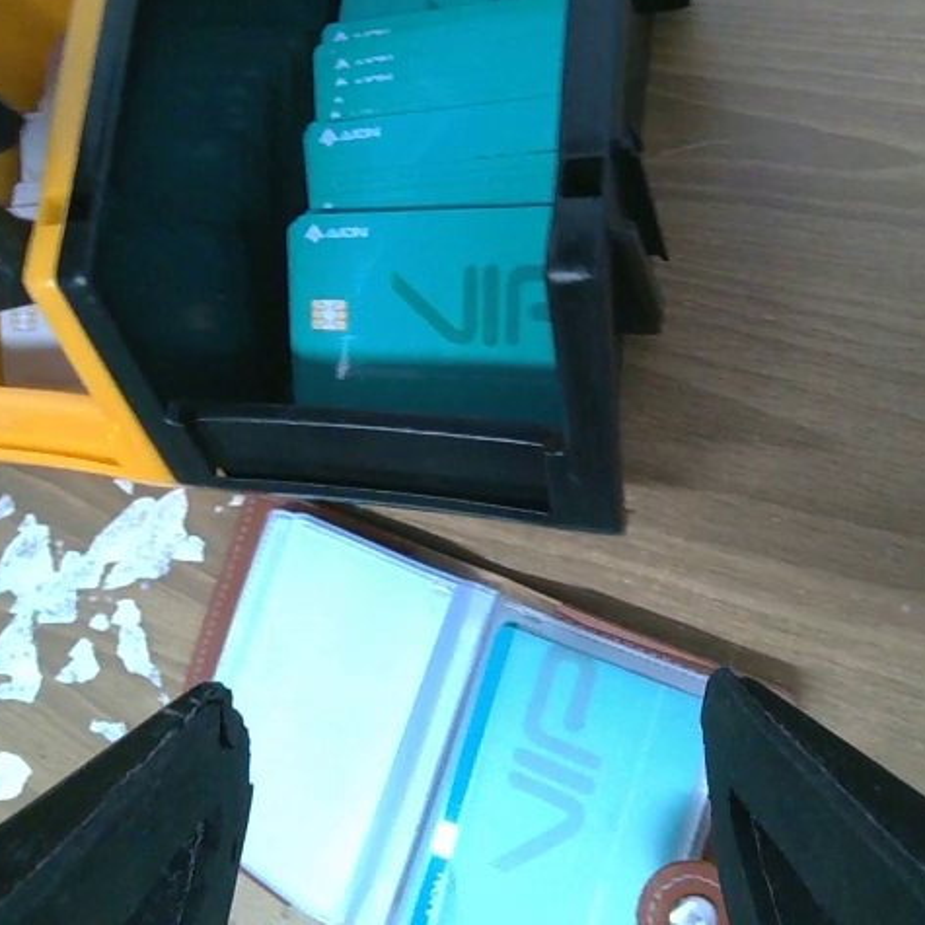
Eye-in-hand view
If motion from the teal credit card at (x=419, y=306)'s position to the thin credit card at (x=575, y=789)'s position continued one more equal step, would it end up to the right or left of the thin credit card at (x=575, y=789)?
Right
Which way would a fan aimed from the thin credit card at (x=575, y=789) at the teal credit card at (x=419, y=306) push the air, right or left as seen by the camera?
Left
